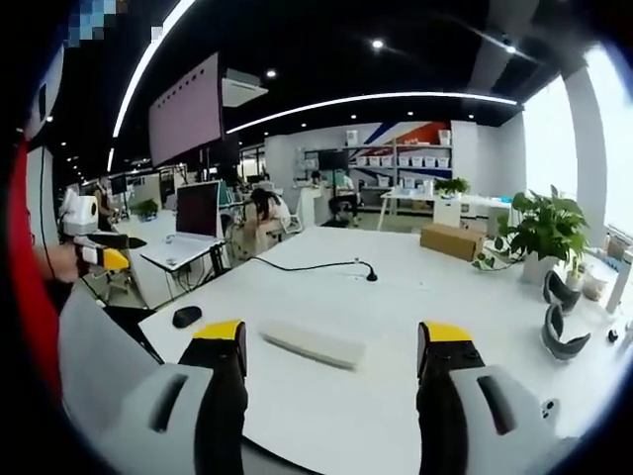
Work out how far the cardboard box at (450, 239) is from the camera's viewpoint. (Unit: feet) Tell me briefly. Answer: Looks like 2.7 feet.
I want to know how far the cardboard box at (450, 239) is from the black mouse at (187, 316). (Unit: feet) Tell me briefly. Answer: Around 3.4 feet, point to point.
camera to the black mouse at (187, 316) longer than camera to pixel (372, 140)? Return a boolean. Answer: False
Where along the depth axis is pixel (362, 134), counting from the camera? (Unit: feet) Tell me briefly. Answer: 20.3 feet.
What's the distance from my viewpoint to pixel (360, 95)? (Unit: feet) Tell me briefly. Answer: Looks like 12.7 feet.
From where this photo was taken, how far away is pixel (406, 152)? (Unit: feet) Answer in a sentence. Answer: The depth is 17.6 feet.
